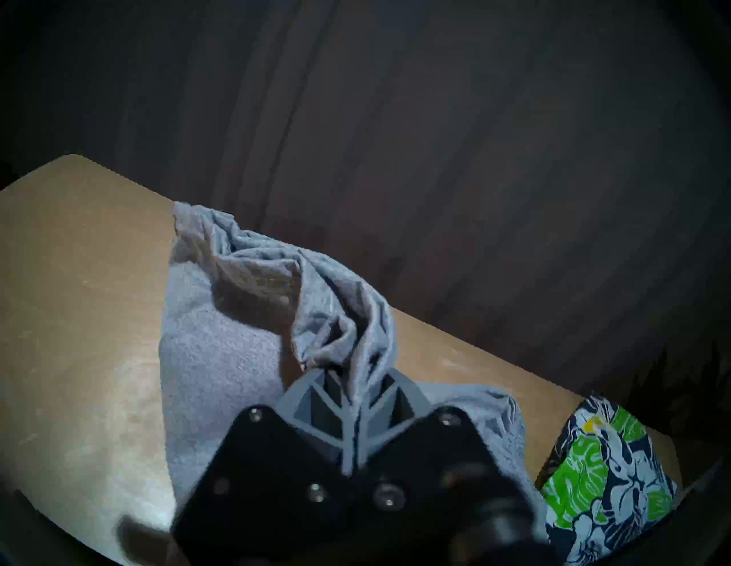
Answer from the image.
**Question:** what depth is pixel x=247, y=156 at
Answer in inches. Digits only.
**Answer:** 29.1

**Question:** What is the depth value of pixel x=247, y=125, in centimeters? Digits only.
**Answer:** 69.0

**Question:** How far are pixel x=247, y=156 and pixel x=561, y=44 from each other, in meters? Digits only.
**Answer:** 0.834

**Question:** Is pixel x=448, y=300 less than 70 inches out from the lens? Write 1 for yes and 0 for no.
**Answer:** 1

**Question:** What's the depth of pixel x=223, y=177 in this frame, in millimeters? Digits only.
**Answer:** 782

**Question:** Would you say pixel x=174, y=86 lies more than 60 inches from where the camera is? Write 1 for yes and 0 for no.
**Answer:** 0

